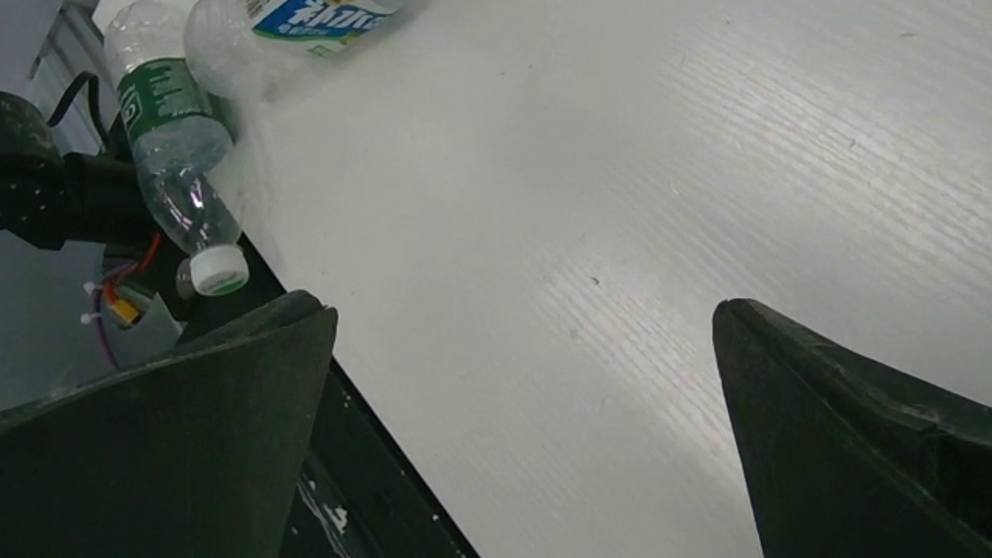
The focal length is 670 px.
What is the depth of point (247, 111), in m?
0.481
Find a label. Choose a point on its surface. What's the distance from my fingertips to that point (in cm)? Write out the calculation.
Where the fingertips would meet: at (520, 306), depth ≈ 14.9 cm
Label: at (160, 95), depth ≈ 44.4 cm
Ahead = object depth - fingertip depth = 44.4 - 14.9 = 29.5 cm
Right of the fingertips ≈ -24.5 cm
Down from the fingertips ≈ -10.4 cm
Total distance = √(ahead² + right² + down²) = √(29.5² + (-24.5)² + (-10.4)²) = 39.7 cm
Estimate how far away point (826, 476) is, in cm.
9.4
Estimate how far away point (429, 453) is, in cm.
35.5
